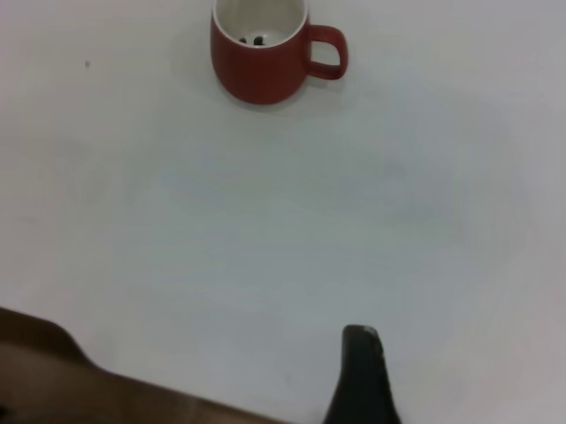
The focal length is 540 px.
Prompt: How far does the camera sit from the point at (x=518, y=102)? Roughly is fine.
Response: 21 in

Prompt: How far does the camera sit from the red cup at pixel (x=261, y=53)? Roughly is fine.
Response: 17 in

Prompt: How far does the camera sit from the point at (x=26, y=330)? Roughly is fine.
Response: 17 in

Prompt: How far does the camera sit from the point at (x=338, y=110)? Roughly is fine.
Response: 20 in

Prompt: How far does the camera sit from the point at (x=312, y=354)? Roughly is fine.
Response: 17 in

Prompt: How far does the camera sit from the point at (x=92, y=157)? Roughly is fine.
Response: 19 in

